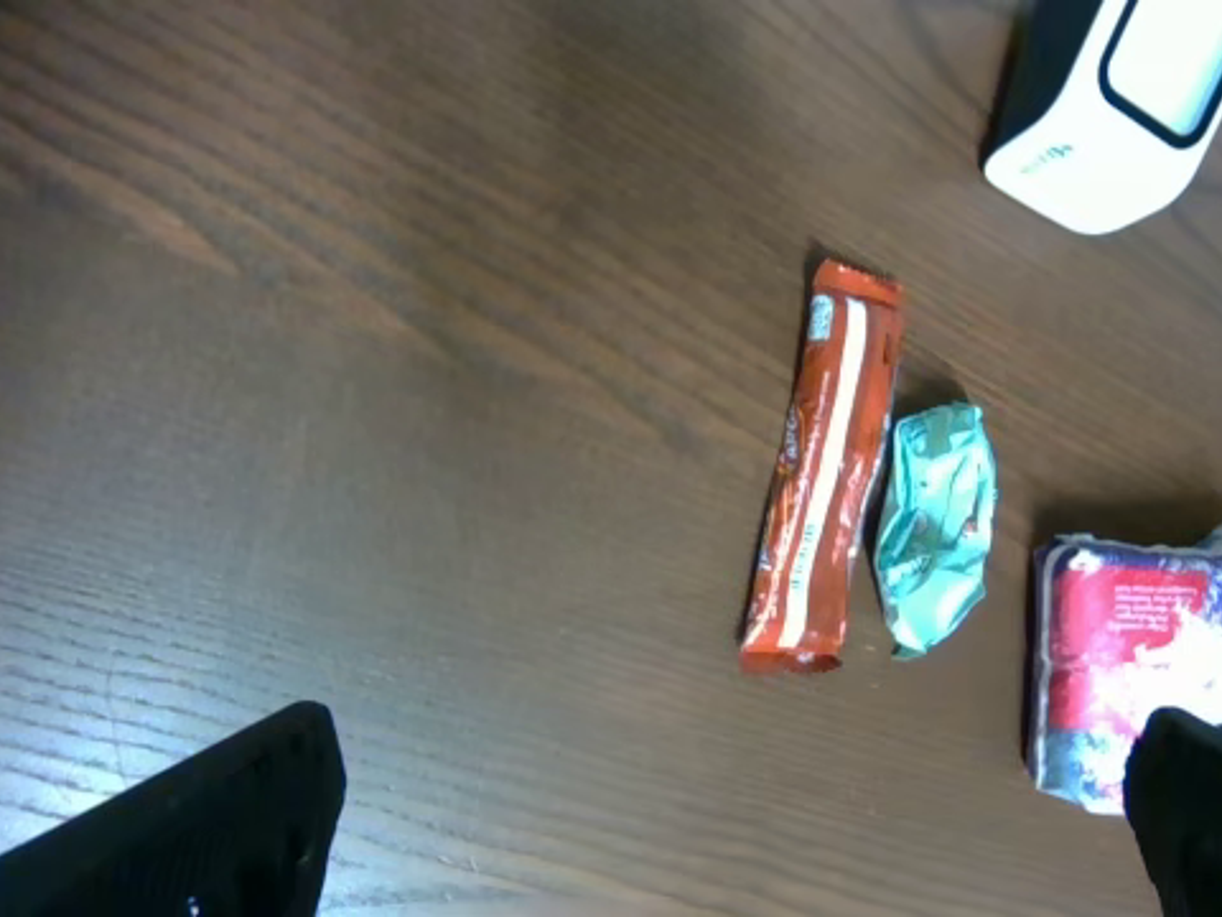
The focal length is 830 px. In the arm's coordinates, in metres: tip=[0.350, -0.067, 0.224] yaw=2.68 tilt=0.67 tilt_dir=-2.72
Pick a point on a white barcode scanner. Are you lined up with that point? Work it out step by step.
White barcode scanner: pixel (1126, 67)
Going straight down, the gripper lands at: (441, 575)
Offset right in the picture ≈ 0.264 m
Offset up in the picture ≈ 0.219 m
Picture right, in the arm's axes = (cos(yaw), sin(yaw)) = (cos(2.68), sin(2.68)) = (-0.895, 0.445)
Picture up, in the arm's axes = (-sin(yaw), cos(yaw)) = (-0.445, -0.895)
Move = offset right · picture right + offset up · picture up = 0.264 · (-0.895, 0.445) + 0.219 · (-0.445, -0.895) = (-0.334, -0.079) m
Target = tip + move = (0.350, -0.067) + (-0.334, -0.079) = (0.016, -0.146) m
Distance to move = √((-0.334)² + (-0.079)²) = 0.343 m
Lined up (within 0.02 m)? 0.343 ≥ 0.02, so no
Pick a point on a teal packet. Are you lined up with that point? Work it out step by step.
Teal packet: pixel (935, 536)
Going straight down, the gripper lands at: (441, 575)
Offset right in the picture ≈ 0.200 m
Offset up in the picture ≈ 0.015 m
Picture right, in the arm's axes = (cos(yaw), sin(yaw)) = (cos(2.68), sin(2.68)) = (-0.895, 0.445)
Picture up, in the arm's axes = (-sin(yaw), cos(yaw)) = (-0.445, -0.895)
Move = offset right · picture right + offset up · picture up = 0.200 · (-0.895, 0.445) + 0.015 · (-0.445, -0.895) = (-0.186, 0.076) m
Target = tip + move = (0.350, -0.067) + (-0.186, 0.076) = (0.164, 0.009) m
Distance to move = √((-0.186)² + 0.076²) = 0.201 m
Lined up (within 0.02 m)? 0.201 ≥ 0.02, so no
